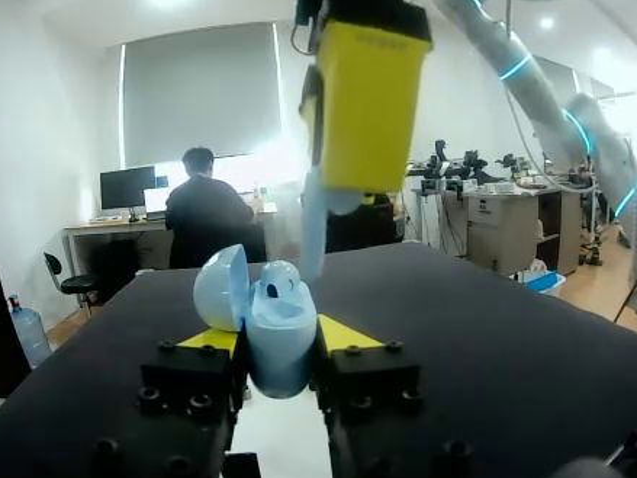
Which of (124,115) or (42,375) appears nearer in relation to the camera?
(42,375)

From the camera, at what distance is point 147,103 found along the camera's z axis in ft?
7.488

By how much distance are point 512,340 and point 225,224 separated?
1.636m

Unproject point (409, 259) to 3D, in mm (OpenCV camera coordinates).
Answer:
(193, 45, 625)

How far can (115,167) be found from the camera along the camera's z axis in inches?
91.52

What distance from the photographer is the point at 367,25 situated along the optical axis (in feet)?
0.179

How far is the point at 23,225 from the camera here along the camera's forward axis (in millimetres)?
1323

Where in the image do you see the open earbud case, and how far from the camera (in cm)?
(269, 316), 9.9 cm

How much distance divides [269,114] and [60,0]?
6.852 ft

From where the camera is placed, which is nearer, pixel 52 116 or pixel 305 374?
pixel 305 374

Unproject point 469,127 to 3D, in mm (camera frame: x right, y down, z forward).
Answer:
(1651, -1125, 2826)

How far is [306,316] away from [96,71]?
3.298 m

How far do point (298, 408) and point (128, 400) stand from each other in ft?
0.519

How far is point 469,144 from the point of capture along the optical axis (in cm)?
285.9

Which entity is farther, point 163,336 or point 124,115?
point 124,115

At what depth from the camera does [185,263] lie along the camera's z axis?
1677mm

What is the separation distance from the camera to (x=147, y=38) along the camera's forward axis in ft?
7.005

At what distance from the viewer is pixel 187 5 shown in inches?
69.95
